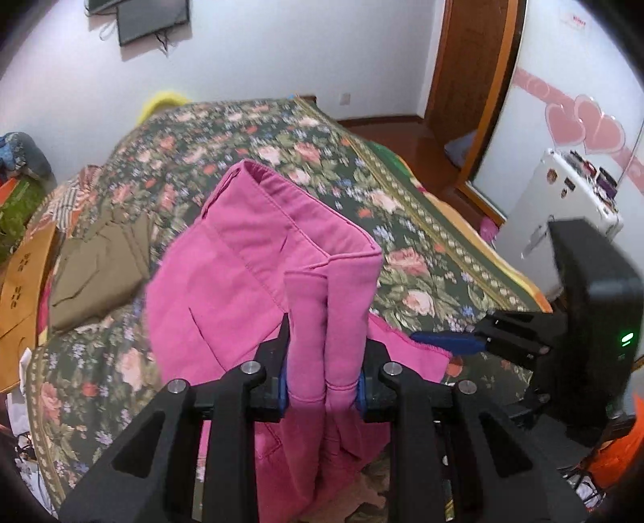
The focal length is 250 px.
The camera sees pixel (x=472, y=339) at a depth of 14.3 cm.
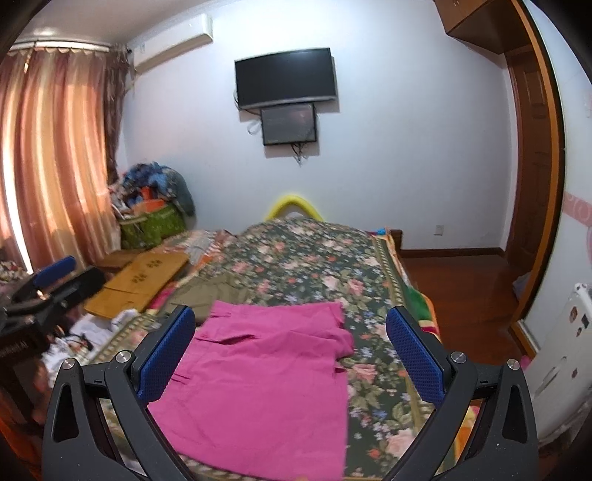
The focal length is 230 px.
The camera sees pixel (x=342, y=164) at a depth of 159.6 cm.
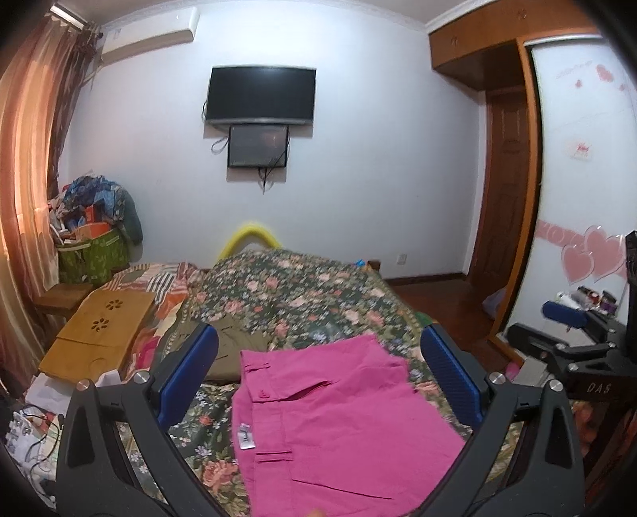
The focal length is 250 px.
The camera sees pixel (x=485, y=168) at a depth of 190.1 cm.
